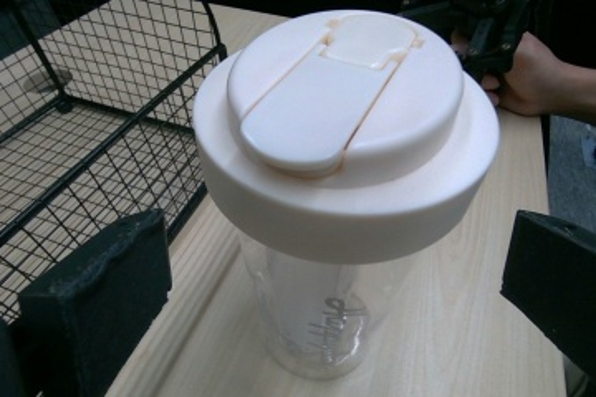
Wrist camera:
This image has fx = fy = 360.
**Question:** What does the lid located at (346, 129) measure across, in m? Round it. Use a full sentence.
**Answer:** The lid located at (346, 129) has a width of 0.07m.

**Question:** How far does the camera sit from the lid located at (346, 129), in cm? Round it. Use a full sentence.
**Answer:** In camera coordinates, the lid located at (346, 129) has a depth of 8cm.

